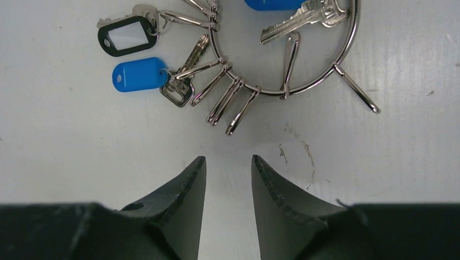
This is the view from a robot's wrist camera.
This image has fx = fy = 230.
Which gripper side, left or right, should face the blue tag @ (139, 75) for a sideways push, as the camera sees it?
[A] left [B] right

A

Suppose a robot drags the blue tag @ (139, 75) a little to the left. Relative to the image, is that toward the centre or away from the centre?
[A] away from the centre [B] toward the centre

A

